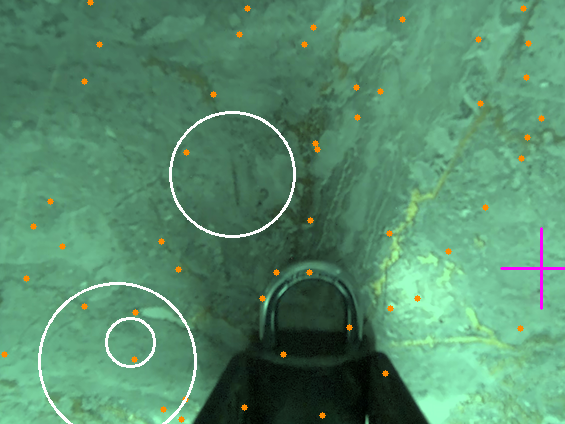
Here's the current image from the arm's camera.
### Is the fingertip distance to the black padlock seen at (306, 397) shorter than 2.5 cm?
yes

